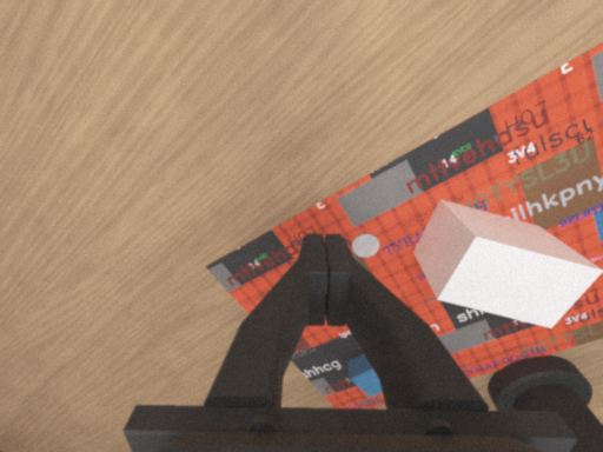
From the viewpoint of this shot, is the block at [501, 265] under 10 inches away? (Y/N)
Y
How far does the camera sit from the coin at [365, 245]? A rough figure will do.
It's roughly 10 inches from the lens.
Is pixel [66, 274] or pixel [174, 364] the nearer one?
Pixel [66, 274] is closer to the camera.
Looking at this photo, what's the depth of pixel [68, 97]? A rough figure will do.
It's roughly 9 inches from the lens.
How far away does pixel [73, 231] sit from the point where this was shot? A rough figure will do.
The camera is 11 inches from pixel [73, 231].
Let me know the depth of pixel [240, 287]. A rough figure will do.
11 inches or so.
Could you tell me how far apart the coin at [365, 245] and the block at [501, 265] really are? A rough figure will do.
Best guess: 4 inches.
